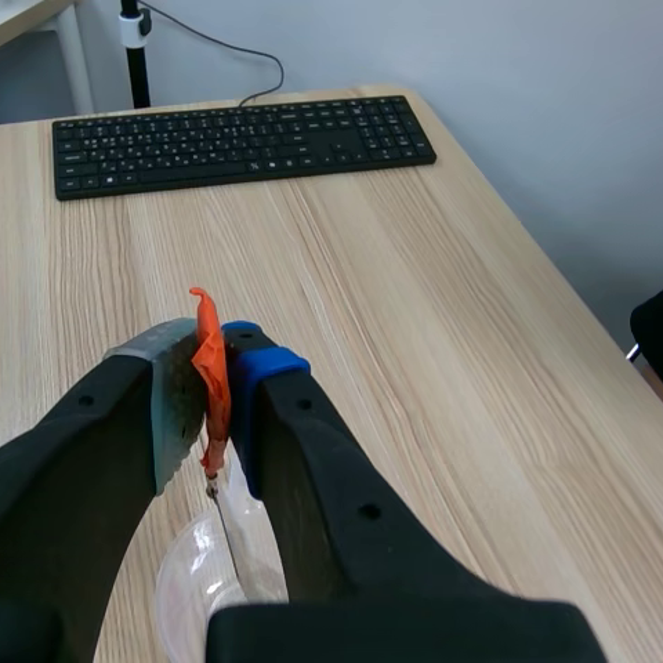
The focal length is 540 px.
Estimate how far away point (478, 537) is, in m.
0.376
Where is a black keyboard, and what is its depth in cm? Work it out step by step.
Pixel: (243, 136)
Endpoints: (52, 161), (421, 124)
Apparent size = √((421 − 52)² + (161 − 124)²) = 371 px
Actual size ≈ 42.4 cm
Distance from the camera = focal length × actual size / apparent size = 540 × 42.4 / 371 = 61.7 cm
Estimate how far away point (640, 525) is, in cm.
38.7
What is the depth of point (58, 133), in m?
0.594
